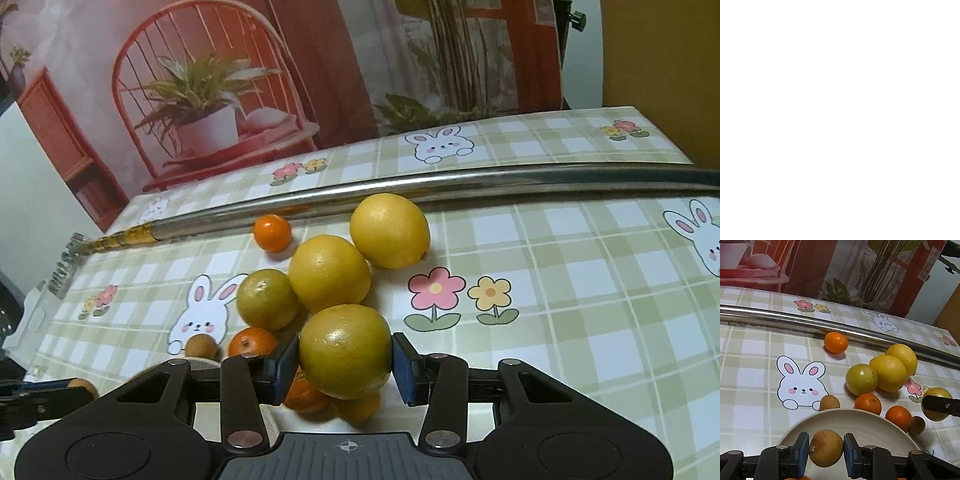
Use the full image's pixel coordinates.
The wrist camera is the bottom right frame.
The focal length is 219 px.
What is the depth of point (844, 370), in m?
0.347
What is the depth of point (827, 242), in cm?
54.1
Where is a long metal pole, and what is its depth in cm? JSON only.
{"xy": [783, 316], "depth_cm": 35.0}
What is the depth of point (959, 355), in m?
0.565
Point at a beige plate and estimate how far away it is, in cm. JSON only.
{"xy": [887, 430], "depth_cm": 27.0}
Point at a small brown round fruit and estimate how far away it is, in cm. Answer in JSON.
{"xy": [826, 448], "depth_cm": 14.2}
